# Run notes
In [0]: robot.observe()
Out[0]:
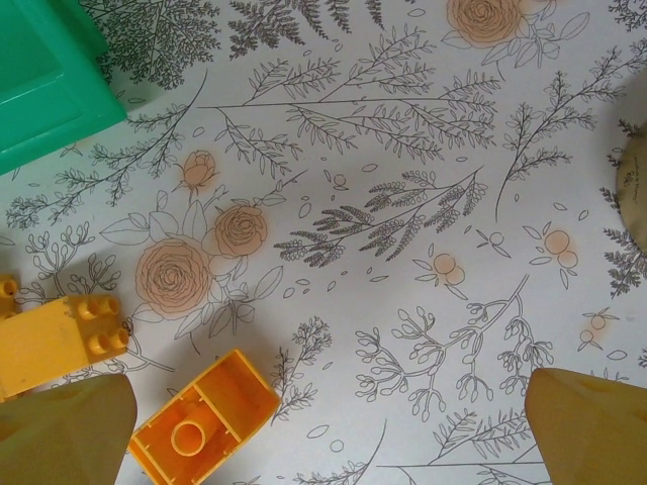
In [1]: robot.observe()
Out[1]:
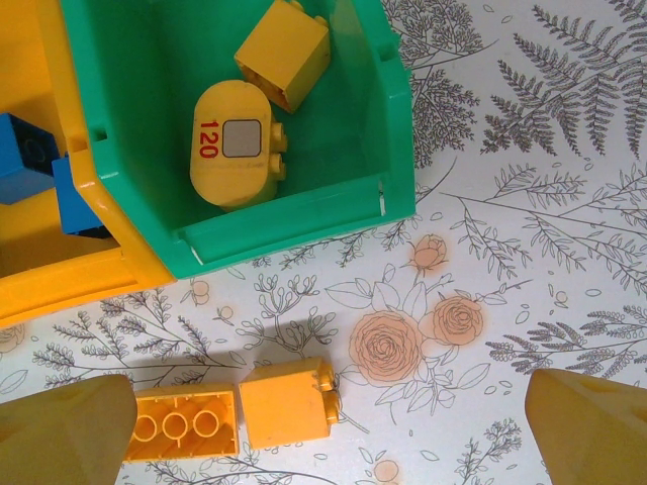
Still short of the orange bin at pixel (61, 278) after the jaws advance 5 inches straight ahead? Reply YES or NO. NO.
